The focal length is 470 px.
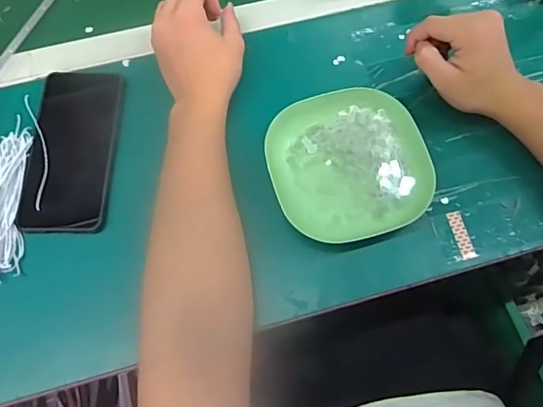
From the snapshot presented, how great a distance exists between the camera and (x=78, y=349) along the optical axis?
0.41 m

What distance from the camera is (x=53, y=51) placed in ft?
1.66

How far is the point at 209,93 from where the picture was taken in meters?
0.42

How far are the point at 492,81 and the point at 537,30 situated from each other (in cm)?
16.9

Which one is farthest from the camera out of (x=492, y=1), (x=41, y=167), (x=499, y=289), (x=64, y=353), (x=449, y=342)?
(x=499, y=289)

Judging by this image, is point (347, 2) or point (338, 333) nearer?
point (347, 2)

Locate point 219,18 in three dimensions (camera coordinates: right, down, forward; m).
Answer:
(-0.052, -0.184, 0.463)

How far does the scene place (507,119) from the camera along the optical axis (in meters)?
0.41

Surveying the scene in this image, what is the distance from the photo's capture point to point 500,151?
1.450 ft

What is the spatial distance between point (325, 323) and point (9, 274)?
39.8 cm

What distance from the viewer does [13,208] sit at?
0.44 m

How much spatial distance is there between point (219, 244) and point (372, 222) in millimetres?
142

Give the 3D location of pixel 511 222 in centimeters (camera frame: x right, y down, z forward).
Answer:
(21.9, 1.7, 42.4)

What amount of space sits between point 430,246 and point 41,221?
0.35 meters

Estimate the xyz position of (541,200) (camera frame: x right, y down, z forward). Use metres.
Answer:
(0.251, -0.003, 0.430)

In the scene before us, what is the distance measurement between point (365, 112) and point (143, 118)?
0.744 feet

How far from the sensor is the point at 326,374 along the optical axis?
64.7 cm

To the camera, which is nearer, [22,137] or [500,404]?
[22,137]

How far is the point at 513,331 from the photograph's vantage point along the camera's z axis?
0.74 metres

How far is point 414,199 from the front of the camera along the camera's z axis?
0.42 m

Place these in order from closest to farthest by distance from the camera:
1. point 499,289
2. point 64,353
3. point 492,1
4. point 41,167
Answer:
point 64,353 < point 41,167 < point 492,1 < point 499,289

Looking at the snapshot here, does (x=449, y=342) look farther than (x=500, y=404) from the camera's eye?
Yes

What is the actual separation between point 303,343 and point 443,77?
0.41 meters
